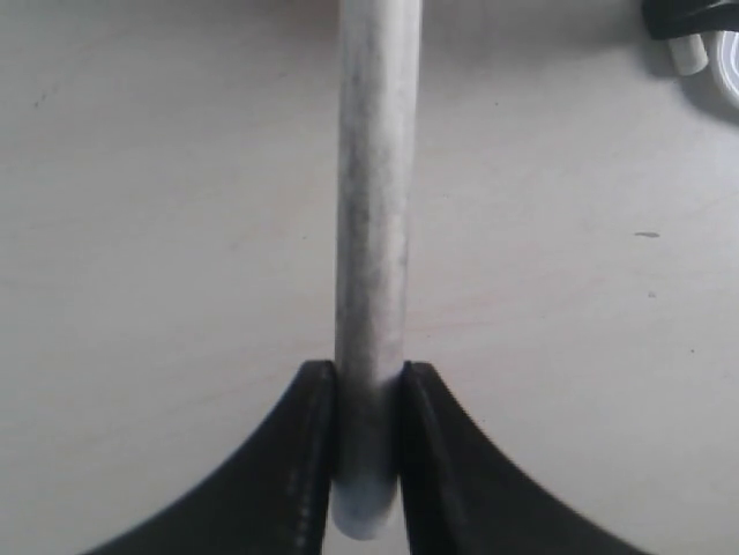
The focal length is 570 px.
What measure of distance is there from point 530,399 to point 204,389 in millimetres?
165

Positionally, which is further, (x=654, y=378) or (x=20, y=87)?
(x=654, y=378)

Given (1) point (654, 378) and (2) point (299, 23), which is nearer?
(2) point (299, 23)

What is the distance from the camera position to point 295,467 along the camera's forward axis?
0.252ft

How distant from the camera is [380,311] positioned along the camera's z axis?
0.105 metres

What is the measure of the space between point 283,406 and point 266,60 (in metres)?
0.219

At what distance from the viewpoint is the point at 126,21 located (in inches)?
10.51

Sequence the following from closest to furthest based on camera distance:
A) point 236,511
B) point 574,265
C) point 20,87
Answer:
point 236,511 < point 20,87 < point 574,265

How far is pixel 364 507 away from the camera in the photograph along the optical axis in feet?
0.356

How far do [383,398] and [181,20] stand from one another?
231 mm

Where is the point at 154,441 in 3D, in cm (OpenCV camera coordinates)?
(-10.1, 9.0, 27.3)

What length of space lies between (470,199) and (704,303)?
142 millimetres

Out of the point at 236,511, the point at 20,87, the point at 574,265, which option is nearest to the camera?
the point at 236,511

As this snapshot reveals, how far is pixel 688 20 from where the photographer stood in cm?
28.4

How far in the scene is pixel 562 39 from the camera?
0.296 meters

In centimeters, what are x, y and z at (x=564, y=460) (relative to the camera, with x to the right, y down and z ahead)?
(10.3, 11.0, 30.2)

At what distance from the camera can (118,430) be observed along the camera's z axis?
27.0 centimetres

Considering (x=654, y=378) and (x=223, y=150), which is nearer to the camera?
(x=223, y=150)

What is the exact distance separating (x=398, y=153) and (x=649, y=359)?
0.264 metres

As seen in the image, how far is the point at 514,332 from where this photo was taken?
0.296 m

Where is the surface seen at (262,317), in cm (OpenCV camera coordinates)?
(-5.1, 3.2, 27.8)

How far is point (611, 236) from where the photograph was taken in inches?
11.90

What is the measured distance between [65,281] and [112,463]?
0.289ft
